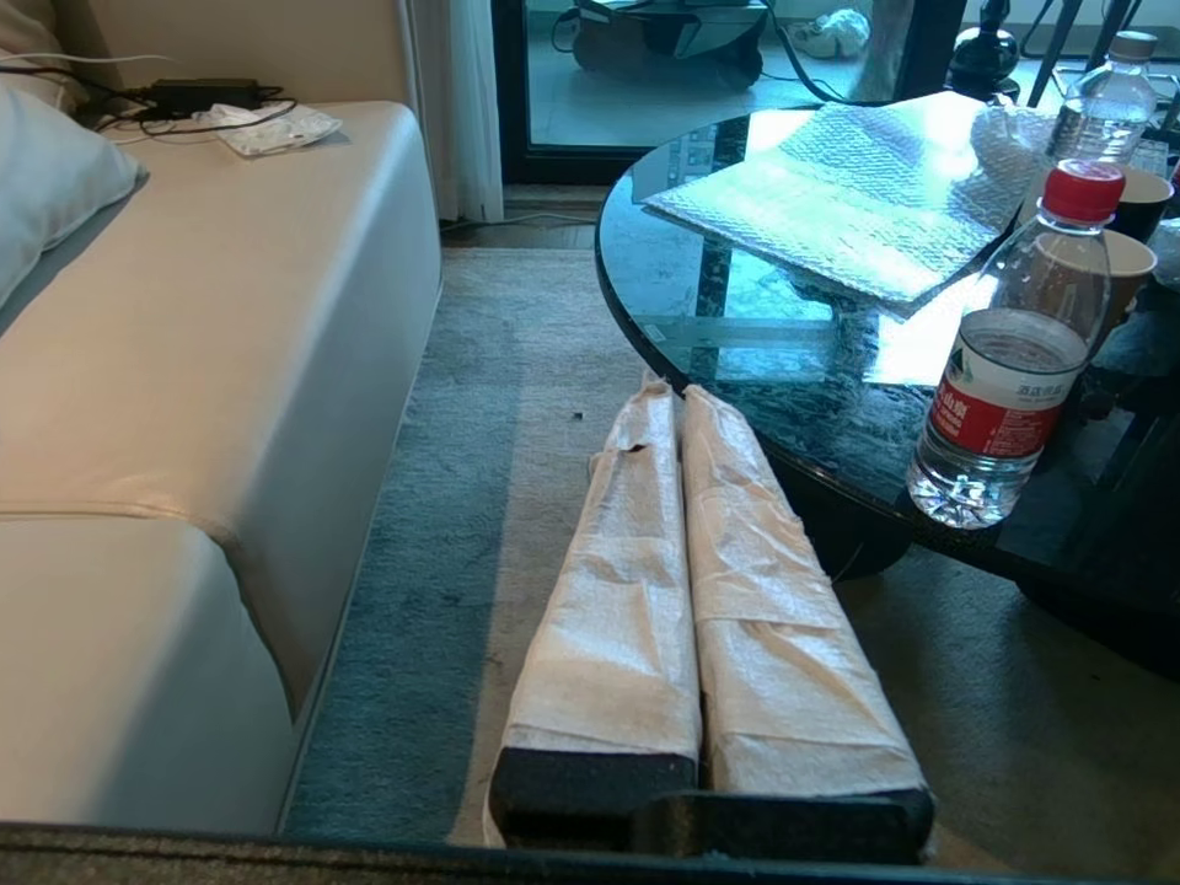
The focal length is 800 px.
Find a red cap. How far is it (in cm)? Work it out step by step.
Pixel: (1082, 194)
Edge pixels: (1046, 182), (1120, 198)
Apparent span = sqrt((1120 - 1046)^2 + (198 - 182)^2) = 76 px
True span: about 3.4 cm
Depth = focal length * true span / apparent span = 800 * 3.4 / 76 = 35.8 cm
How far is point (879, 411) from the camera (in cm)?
57.4
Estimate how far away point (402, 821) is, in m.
0.782
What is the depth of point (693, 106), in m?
2.270
